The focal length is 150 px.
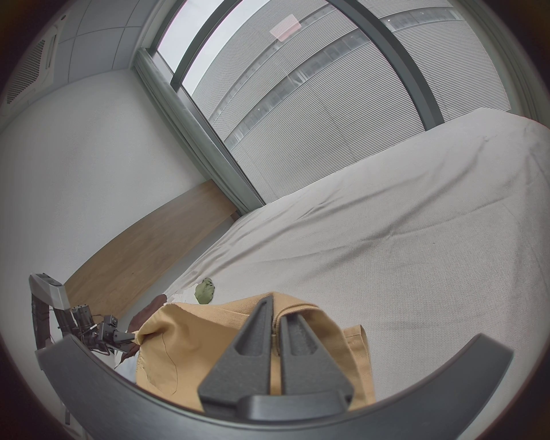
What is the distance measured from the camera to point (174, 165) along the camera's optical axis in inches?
45.41

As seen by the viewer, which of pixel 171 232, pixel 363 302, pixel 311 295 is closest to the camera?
pixel 363 302

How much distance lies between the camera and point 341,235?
0.293m

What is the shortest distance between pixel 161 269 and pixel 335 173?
1.237 meters

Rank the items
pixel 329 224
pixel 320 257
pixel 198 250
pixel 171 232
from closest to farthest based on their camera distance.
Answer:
1. pixel 320 257
2. pixel 329 224
3. pixel 171 232
4. pixel 198 250

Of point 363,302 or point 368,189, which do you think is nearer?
point 363,302

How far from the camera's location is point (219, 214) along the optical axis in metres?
1.263

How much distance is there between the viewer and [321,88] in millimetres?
693

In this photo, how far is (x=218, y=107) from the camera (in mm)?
1048

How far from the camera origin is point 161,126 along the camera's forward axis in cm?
110.1

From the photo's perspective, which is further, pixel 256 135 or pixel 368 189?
pixel 256 135

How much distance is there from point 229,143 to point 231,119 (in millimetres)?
211

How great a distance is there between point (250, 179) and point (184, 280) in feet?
3.123

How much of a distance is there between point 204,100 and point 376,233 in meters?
1.632

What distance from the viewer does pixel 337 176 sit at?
70.3cm

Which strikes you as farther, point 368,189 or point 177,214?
point 177,214

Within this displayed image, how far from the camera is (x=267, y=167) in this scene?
1153 mm

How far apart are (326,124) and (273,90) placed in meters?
0.441

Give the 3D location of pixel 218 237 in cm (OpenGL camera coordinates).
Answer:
(-48.2, -14.1, -124.3)

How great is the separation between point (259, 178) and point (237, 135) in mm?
419

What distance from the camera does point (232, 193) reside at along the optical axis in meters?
1.296

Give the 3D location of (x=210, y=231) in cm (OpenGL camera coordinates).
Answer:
(-52.4, -8.5, -115.4)

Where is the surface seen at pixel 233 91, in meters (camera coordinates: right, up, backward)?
(-0.319, 1.022, -0.917)
